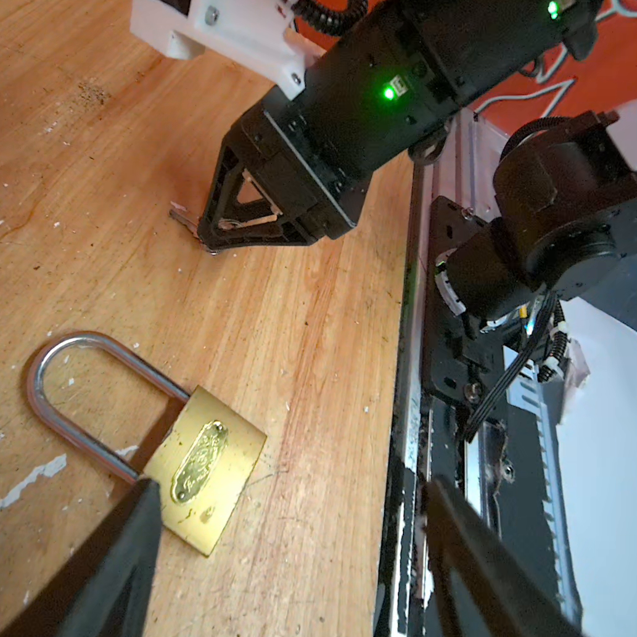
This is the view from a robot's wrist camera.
1. Is the padlock less than 8.1 inches from the gripper's fingertips?
yes
